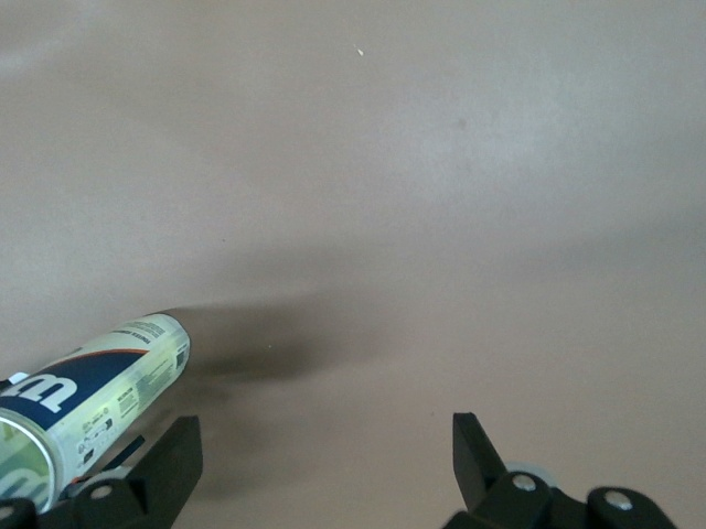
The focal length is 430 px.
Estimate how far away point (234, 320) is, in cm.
43.2
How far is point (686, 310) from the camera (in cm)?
42.3
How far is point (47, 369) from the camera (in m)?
0.283
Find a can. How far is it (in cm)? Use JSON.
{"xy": [64, 413], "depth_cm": 25.3}
